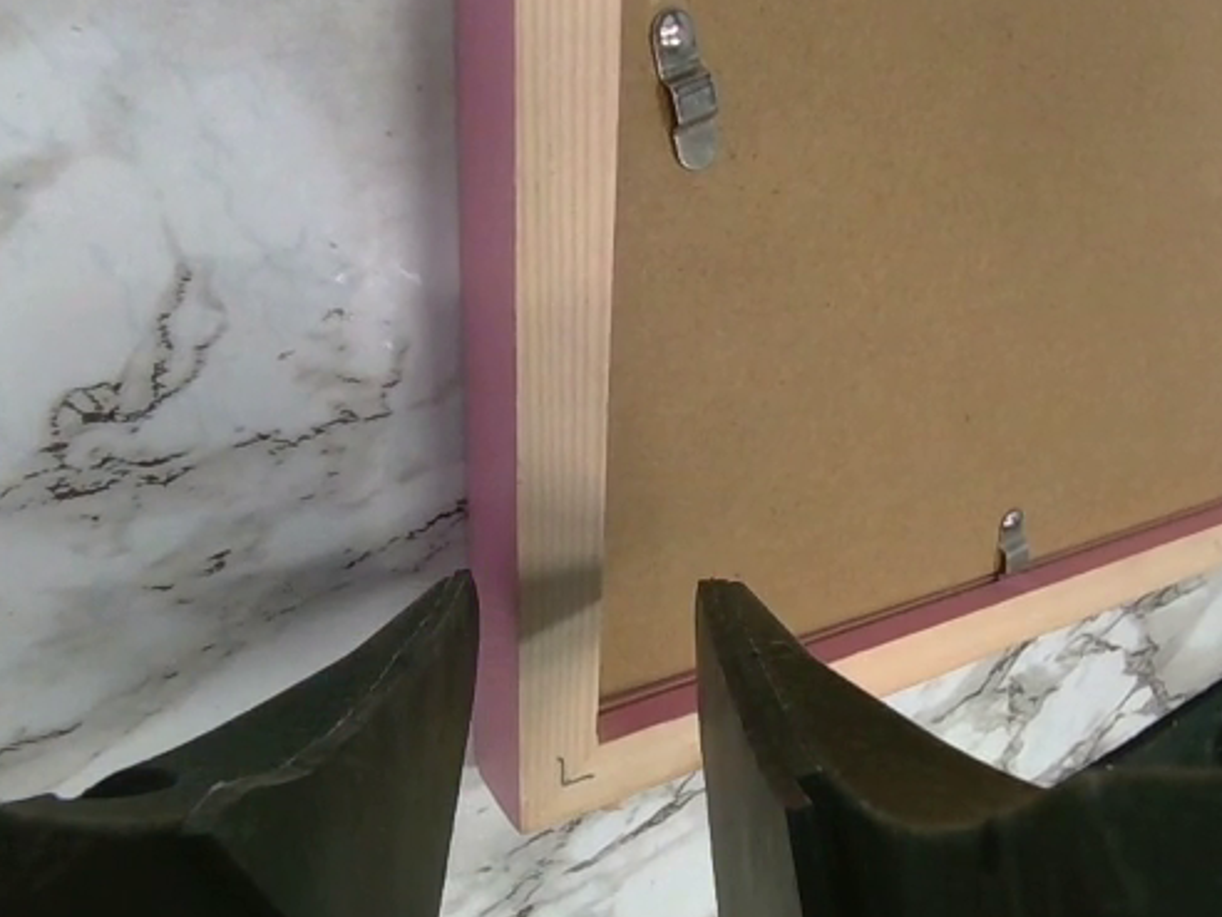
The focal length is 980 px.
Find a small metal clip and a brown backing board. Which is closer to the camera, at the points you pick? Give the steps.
Small metal clip: pixel (674, 43), depth ≈ 13.9 cm
Brown backing board: pixel (1051, 234), depth ≈ 19.6 cm
Depths: 13.9 < 19.6
Answer: small metal clip
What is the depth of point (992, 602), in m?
0.223
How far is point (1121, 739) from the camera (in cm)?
33.5
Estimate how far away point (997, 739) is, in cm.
28.8
